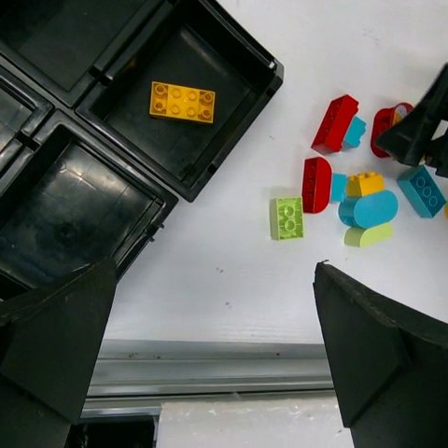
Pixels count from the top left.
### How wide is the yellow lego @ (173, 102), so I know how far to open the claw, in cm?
roughly 3.2 centimetres

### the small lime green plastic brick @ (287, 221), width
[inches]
roughly 1.5 inches

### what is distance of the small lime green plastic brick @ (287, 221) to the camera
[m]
roughly 0.408 metres

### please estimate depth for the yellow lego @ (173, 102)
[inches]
roughly 14.2 inches

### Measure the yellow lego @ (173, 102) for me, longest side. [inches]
roughly 2.5 inches

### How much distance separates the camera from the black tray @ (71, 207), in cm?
roughly 36.0 centimetres

